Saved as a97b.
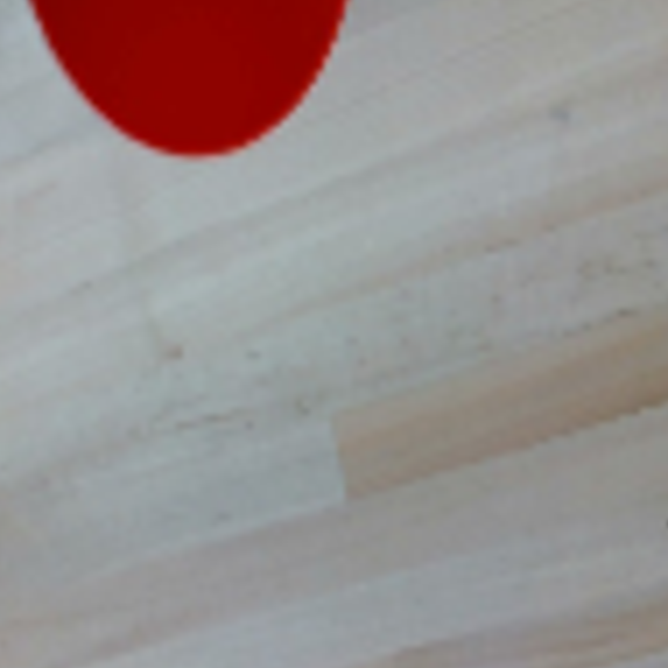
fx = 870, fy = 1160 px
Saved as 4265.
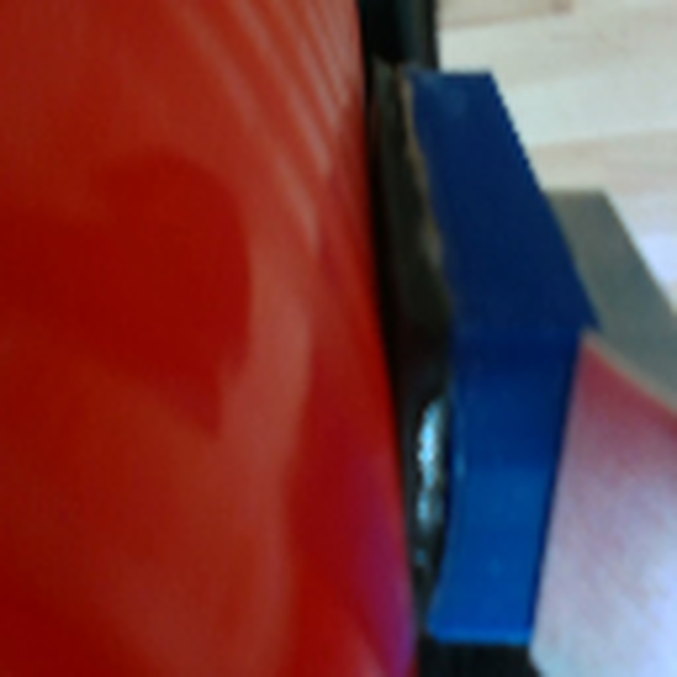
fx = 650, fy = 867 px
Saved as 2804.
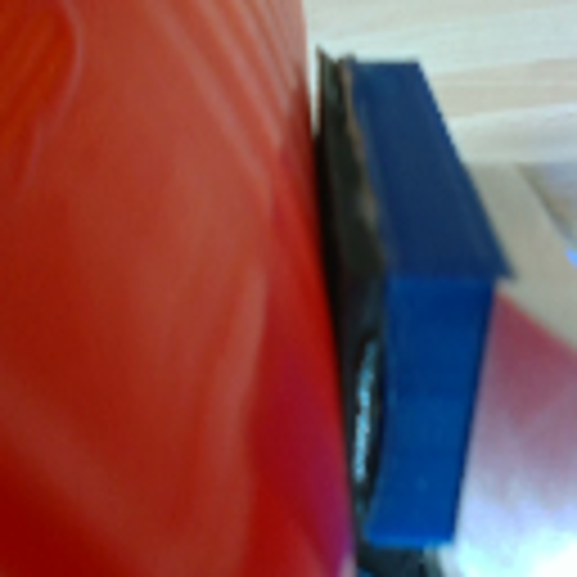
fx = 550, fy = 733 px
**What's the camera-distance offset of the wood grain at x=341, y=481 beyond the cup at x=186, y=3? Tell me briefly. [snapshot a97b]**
About 13.5 cm.

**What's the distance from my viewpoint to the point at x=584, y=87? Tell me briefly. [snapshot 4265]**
It's 44.5 cm away.

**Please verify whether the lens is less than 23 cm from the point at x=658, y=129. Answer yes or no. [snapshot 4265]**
no

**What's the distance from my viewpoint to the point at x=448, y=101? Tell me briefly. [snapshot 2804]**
Maybe 46.5 cm.

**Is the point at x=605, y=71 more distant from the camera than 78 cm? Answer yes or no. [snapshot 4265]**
no

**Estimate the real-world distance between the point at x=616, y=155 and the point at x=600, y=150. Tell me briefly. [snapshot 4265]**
Straight line: 1.2 cm.

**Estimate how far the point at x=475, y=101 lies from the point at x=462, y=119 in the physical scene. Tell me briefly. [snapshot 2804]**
Roughly 1.6 cm in a straight line.

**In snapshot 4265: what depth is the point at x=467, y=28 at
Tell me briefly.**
Maybe 43.2 cm.

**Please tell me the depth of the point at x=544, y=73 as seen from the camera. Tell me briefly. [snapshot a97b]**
Roughly 29.0 cm.

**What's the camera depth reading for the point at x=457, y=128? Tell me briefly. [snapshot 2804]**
Around 48.0 cm.

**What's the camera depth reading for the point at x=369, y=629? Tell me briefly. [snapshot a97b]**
I'd estimate 39.4 cm.

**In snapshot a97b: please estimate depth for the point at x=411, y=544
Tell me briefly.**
Somewhere near 37.4 cm.

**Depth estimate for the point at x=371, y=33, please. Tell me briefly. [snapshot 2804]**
About 43.6 cm.

